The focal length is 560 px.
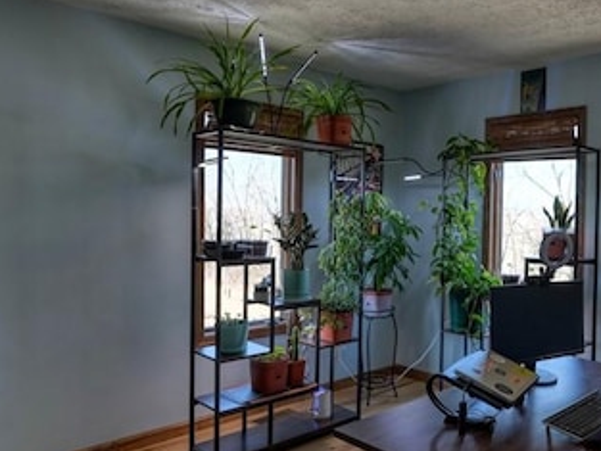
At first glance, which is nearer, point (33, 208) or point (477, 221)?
point (33, 208)

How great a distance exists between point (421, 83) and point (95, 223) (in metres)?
2.53

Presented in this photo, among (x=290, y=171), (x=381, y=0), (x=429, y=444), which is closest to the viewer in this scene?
(x=429, y=444)

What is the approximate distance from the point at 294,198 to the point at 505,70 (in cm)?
177

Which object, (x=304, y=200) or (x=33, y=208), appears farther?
(x=304, y=200)

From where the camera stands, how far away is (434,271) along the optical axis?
3.76 metres

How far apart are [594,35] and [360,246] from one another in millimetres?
1896

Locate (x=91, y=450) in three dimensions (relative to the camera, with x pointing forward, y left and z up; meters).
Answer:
(3.29, 1.09, -1.22)

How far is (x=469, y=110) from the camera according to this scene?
4.07 metres

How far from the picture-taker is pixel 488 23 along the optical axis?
115 inches

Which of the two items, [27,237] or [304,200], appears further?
[304,200]

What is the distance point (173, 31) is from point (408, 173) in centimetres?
207

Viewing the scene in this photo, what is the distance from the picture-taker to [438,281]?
12.2ft

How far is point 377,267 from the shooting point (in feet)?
12.9

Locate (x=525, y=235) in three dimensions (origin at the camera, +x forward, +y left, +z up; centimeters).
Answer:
(381, -163, -7)

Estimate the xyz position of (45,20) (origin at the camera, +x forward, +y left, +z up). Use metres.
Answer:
(3.12, 1.24, 1.03)

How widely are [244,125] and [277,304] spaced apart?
1.06 m

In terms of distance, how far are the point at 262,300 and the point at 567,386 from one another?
186 centimetres

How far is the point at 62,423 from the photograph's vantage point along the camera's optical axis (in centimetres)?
321

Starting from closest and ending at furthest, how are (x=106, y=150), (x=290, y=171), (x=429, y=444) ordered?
(x=429, y=444)
(x=106, y=150)
(x=290, y=171)

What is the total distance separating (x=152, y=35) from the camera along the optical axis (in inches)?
135

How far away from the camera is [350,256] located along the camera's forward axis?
141 inches

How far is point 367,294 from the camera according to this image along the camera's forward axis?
398cm
